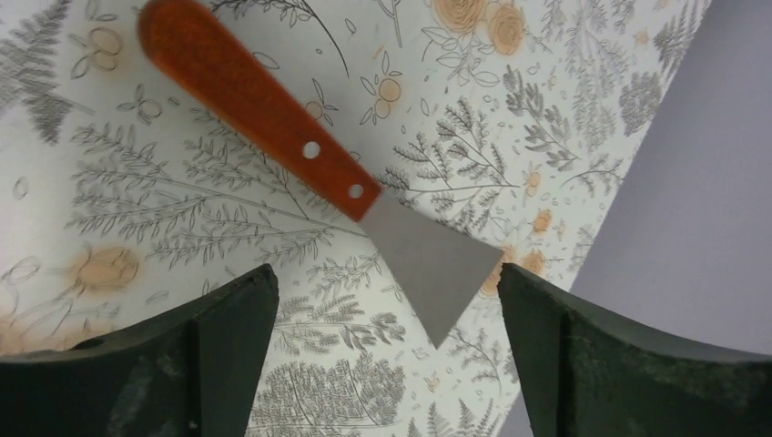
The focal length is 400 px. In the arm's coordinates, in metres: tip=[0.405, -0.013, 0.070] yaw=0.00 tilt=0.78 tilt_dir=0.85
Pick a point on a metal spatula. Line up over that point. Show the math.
Metal spatula: at (441, 263)
Going straight down, the gripper lands at: (322, 227)
Gap right in the picture ≈ 0.080 m
Gap up in the picture ≈ -0.040 m
Picture right, in the arm's axes = (cos(yaw), sin(yaw)) = (cos(0.00), sin(0.00)) = (1.000, 0.000)
Picture up, in the arm's axes = (-sin(yaw), cos(yaw)) = (0.000, 1.000)
Move = gap right × picture right + gap up × picture up = 0.080 × (1.000, 0.000) + (-0.040) × (0.000, 1.000) = (0.080, -0.040) m
Target = tip + move = (0.405, -0.013) + (0.080, -0.040) = (0.485, -0.053) m
Length of the move = √(0.080² + (-0.040)²) = 0.089 m
Lined up already (within 0.02 m)? 0.089 ≥ 0.02, so no
